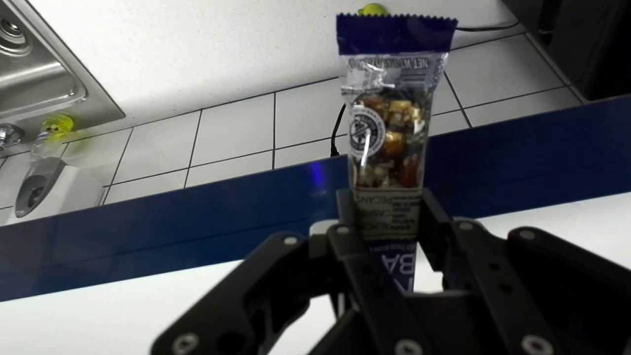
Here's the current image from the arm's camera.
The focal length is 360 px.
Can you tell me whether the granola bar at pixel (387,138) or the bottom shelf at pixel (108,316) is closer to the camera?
The granola bar
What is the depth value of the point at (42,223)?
29.9 cm
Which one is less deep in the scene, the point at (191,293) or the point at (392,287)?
The point at (392,287)
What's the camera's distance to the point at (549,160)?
22.6 cm
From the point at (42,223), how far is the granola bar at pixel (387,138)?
30.6 cm
